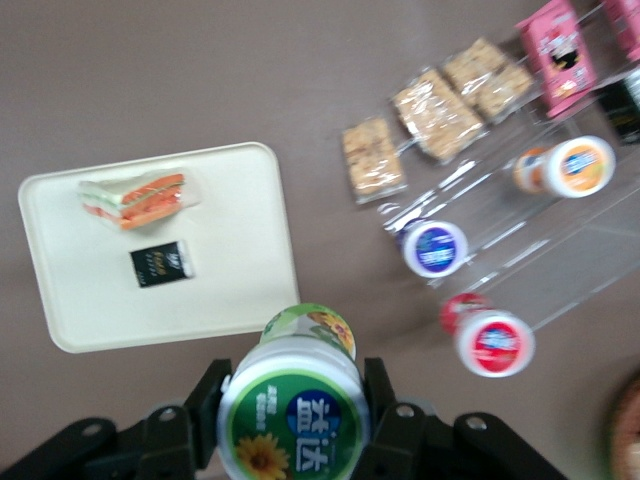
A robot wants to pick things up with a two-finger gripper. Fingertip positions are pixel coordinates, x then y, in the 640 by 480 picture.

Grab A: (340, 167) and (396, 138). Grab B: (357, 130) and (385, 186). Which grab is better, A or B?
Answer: A

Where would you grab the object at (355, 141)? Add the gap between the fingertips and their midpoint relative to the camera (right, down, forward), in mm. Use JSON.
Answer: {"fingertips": [[340, 166], [402, 150]], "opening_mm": 82, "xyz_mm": [62, -107, 504]}

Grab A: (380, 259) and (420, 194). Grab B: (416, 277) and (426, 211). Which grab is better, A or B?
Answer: B

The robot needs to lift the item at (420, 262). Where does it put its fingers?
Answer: [[407, 276], [449, 213]]

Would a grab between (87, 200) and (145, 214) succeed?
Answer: No

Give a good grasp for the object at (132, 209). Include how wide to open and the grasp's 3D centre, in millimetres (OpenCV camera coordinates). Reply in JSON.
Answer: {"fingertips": [[113, 176], [119, 237]], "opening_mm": 77, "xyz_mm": [-260, -42, 479]}

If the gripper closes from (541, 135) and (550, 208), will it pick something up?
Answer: Yes

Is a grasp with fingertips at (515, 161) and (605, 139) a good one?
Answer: Yes

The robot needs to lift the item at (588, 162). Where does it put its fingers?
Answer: [[561, 131], [564, 206]]

